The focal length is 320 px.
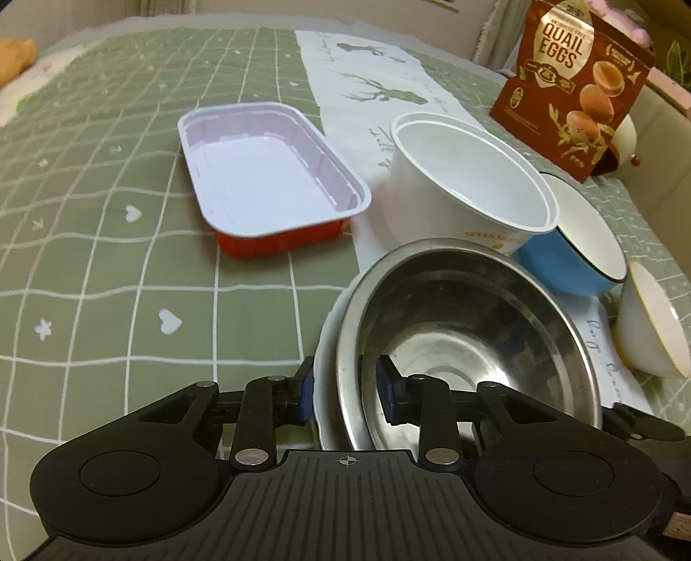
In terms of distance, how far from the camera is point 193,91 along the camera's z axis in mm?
323

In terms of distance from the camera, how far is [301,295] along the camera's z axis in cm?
19.7

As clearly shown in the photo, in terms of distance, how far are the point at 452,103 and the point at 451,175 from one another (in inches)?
13.72

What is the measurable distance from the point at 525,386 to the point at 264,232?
18.5cm

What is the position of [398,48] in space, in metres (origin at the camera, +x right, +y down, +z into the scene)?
(0.140, -0.646, 0.697)

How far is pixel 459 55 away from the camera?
1.583 meters

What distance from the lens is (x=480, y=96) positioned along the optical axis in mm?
616

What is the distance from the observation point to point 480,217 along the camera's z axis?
0.178m

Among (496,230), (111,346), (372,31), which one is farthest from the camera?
(372,31)

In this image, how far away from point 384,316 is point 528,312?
0.093 metres

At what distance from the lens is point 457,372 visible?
0.599 ft

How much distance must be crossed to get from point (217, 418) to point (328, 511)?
50 mm

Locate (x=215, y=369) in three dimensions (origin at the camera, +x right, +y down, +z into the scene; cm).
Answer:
(-7.0, 4.5, 15.6)

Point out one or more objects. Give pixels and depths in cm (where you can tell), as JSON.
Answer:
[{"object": "red foil tray", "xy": [268, 181], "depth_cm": 25.1}, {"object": "steel bowl", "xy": [471, 328], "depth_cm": 19.2}, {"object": "blue bowl", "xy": [575, 255], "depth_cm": 20.9}, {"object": "white dish", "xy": [325, 380], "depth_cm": 11.2}, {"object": "white paper tub", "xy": [471, 181], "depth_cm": 27.8}, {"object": "yellow-rimmed white bowl", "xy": [652, 324]}]

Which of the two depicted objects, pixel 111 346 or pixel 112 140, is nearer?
pixel 111 346

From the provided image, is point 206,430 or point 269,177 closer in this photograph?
point 206,430

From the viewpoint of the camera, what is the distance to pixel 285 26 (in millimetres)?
659

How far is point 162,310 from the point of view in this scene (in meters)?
0.166
